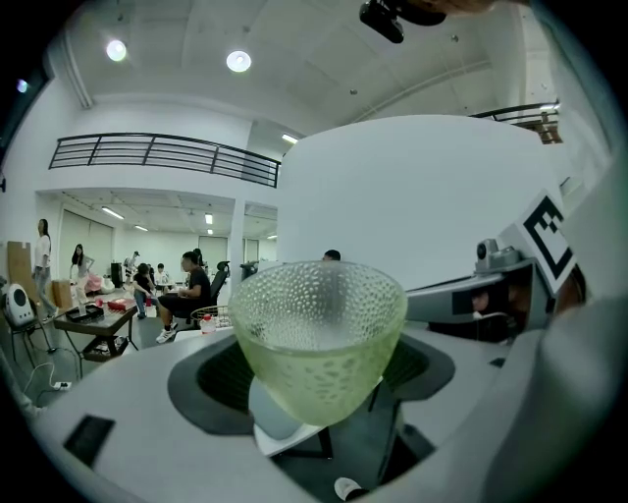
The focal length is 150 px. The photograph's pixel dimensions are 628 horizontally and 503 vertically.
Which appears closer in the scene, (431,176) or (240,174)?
(431,176)

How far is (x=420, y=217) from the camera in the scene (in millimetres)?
1078

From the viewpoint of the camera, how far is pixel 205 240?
5.412 m

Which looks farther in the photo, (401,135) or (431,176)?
(401,135)

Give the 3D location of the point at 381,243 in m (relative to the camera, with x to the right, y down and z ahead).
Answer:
(0.635, -0.101, 1.361)

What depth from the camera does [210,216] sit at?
346.5cm

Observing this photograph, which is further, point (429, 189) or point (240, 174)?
point (240, 174)

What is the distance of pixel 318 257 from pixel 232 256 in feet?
5.855

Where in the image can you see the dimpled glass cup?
(319, 340)

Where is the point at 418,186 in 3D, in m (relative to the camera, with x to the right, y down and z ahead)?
(0.896, -0.587, 1.076)

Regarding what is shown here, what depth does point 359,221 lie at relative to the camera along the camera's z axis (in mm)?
1564

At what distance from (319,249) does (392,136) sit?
5.363 feet

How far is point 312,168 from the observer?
2294 millimetres

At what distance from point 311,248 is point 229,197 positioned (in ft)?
6.640

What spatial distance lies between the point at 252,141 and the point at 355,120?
368.0 centimetres

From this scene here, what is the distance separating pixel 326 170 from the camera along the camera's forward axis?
2.027 meters

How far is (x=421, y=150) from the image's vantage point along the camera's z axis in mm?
1017

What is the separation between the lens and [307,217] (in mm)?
2333
